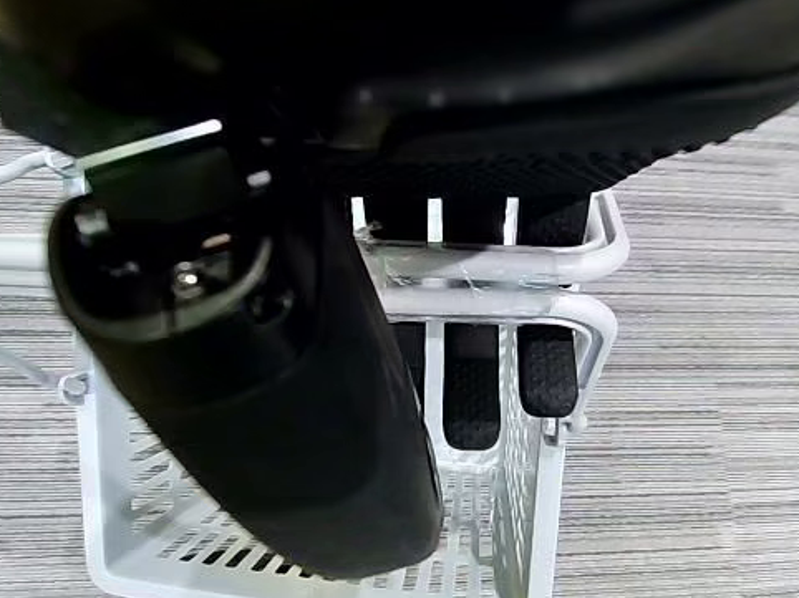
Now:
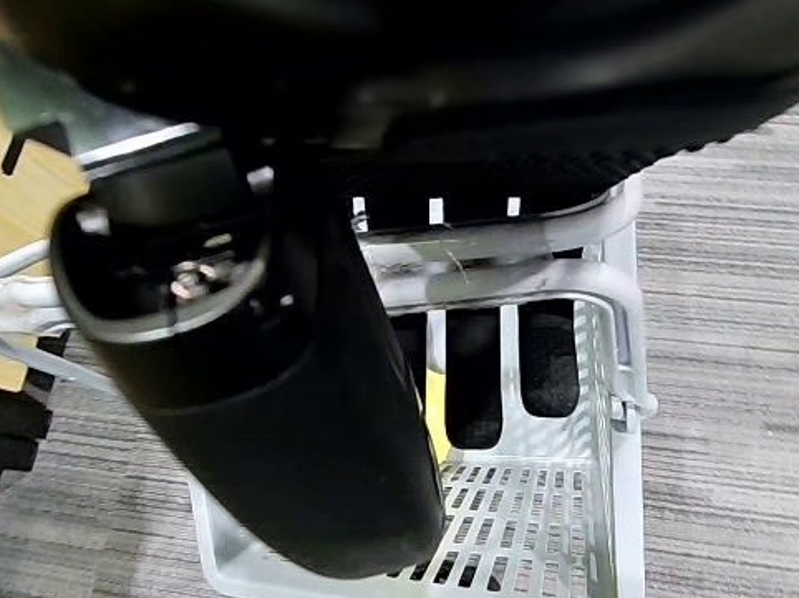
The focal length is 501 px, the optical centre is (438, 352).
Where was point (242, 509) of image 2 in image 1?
on the gripper
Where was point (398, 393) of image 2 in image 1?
on the gripper
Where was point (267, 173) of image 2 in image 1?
on the gripper
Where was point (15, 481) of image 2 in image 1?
out of view
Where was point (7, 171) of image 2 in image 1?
out of view
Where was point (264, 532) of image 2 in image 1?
on the gripper
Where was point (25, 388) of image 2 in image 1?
out of view
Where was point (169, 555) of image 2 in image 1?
out of view
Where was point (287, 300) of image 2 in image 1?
on the gripper
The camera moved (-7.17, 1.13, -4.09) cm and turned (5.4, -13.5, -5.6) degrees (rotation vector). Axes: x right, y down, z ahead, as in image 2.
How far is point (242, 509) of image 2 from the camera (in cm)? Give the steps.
Match in image 1: it moves with the camera, so can't triangulate
Depth by eye ~ 6.5 cm
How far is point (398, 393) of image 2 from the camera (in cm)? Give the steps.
Match in image 1: it moves with the camera, so can't triangulate
Depth by eye ~ 6.8 cm
